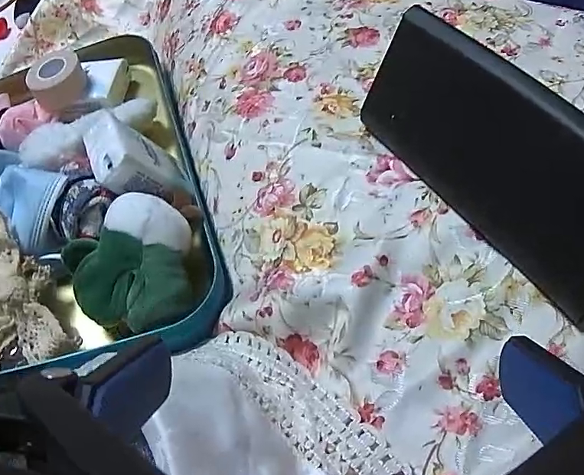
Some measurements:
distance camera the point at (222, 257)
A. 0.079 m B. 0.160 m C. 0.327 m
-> C
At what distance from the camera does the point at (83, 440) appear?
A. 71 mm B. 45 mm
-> A
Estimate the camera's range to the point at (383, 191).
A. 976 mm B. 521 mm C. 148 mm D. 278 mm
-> D
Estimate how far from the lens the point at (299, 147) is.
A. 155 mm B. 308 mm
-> B
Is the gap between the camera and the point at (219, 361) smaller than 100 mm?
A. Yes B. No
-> B
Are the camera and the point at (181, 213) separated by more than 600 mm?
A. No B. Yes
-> A
